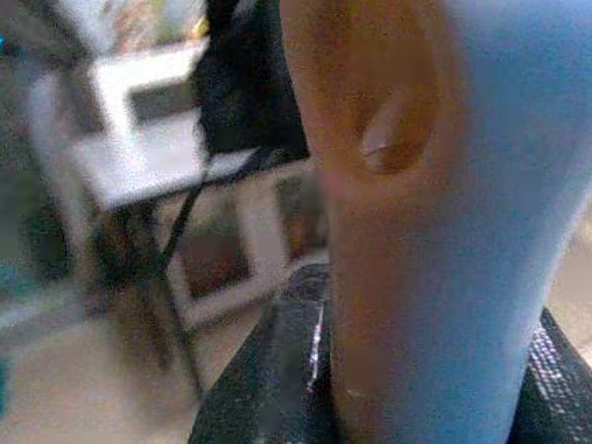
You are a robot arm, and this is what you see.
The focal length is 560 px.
Let me know the depth of the spot at pixel <281, 351>.
2.7 in

Is the camera more than 1.5 in away from the spot at pixel <325, 331>?
yes

Please give distance of the spot at pixel <332, 379> from the spot at pixel <163, 174>.
36.4 in

Please tell me the depth of the spot at pixel <255, 375> as seen from the camera.
2.6 in

Work out how far the spot at pixel <221, 165> is from the camera's viewpoint.
36.8 in

